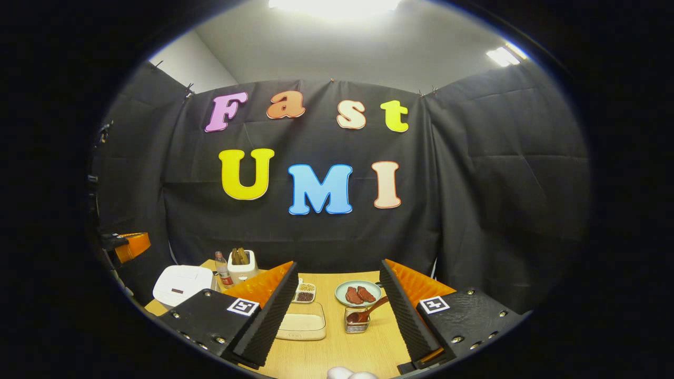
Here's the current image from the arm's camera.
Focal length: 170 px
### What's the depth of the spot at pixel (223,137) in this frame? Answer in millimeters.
~743 millimeters.

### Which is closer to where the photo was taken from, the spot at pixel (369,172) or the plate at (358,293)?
The plate at (358,293).

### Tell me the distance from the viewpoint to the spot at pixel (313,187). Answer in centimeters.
~89 centimeters.

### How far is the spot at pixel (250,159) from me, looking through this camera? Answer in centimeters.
~80 centimeters.

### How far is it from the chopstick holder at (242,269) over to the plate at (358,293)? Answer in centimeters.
~48 centimeters.

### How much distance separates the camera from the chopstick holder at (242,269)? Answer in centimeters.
~51 centimeters.

